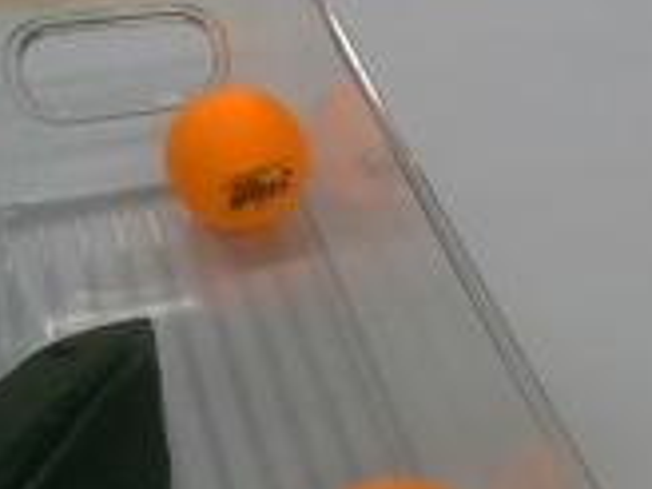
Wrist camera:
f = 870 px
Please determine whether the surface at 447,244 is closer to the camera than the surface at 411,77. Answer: Yes.
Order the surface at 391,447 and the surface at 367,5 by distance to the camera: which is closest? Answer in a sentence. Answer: That would be the surface at 391,447.
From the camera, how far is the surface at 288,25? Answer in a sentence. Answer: The surface at 288,25 sits about 24.4 centimeters away.
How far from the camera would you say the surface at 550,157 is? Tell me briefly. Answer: Somewhere near 29.5 centimeters.
